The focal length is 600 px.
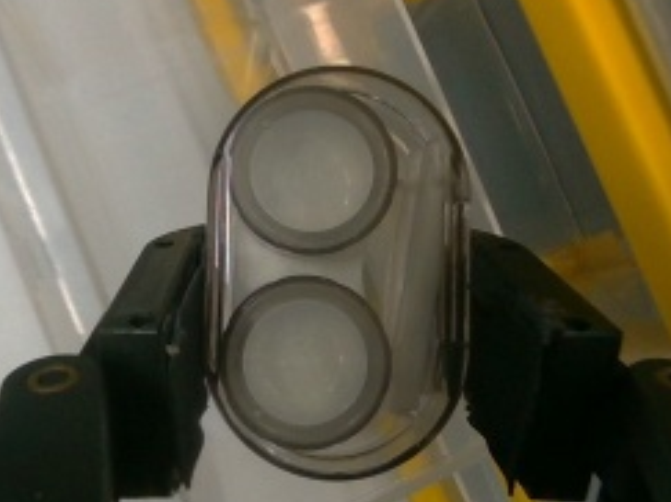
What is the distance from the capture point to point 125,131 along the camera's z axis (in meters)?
0.28

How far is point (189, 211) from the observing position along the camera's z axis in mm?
288

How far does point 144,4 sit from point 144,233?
4.55 inches

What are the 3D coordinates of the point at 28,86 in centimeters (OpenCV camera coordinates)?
(-14.7, -7.9, 27.1)

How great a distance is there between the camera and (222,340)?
8.0cm

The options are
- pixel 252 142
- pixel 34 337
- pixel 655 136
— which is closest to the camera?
pixel 252 142

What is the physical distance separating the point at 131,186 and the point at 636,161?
0.23 meters

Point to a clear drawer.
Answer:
(103, 191)

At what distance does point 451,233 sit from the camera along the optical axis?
0.08 metres

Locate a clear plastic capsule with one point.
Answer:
(335,277)

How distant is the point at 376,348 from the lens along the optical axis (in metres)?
0.08

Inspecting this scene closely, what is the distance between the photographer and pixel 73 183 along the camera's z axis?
0.27 meters

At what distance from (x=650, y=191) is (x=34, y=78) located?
0.880 feet

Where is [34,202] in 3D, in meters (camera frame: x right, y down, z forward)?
(-0.141, -0.023, 0.268)

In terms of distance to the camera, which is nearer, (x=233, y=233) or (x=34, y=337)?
(x=233, y=233)

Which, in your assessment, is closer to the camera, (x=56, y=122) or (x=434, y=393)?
(x=434, y=393)

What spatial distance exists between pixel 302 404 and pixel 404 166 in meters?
0.03

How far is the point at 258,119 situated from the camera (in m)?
0.08

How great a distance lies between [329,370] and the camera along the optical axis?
78 mm
